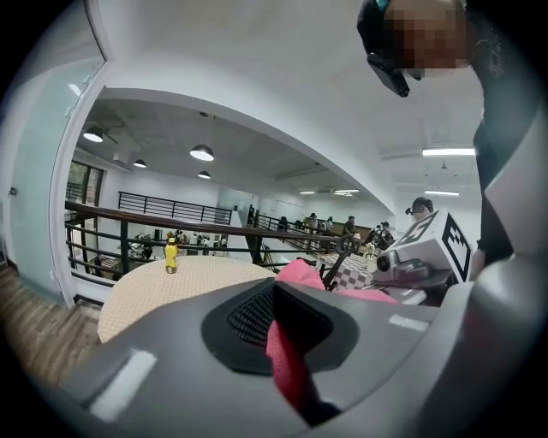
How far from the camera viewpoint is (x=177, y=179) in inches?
227.90

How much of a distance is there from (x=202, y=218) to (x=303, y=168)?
20.370ft

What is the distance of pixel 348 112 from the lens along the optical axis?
230.7cm

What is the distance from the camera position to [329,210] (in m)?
7.48

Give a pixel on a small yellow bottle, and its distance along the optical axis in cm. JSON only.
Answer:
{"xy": [171, 254], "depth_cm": 64.5}

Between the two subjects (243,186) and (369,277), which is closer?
(369,277)

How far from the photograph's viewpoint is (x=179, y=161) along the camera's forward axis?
5.25 metres

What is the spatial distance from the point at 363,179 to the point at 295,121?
7.337 feet

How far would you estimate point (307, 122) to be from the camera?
1.72 m

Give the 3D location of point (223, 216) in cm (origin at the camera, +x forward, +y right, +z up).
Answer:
(767.4, -310.3, -0.8)

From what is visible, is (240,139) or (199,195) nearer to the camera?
(240,139)

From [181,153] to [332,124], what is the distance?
256.58 inches

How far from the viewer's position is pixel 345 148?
227.9 cm

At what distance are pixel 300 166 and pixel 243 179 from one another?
11.368 feet

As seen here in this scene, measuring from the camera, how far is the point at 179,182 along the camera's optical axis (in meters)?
5.86

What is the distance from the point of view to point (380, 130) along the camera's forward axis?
251.9 cm

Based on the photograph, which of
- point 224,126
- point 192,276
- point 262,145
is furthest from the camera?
point 262,145

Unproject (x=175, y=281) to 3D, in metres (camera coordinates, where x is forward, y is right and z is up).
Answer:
(0.600, -0.573, -0.382)
